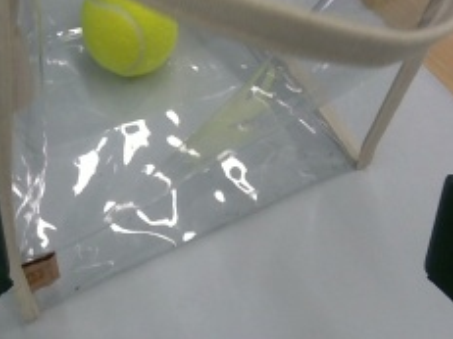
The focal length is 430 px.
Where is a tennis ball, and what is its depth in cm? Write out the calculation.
Position in the image: (130, 34)
Opposite edges: (82, 15), (168, 58)
Size in pixels = sqrt((168 - 82)**2 + (58 - 15)**2) = 96 px
True size ~ 6.6 cm
Distance = focal length * true size / size in pixels = 430 * 6.6 / 96 = 29.6 cm
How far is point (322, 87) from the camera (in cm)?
33.0
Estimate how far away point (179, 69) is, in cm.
33.2
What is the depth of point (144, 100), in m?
0.318
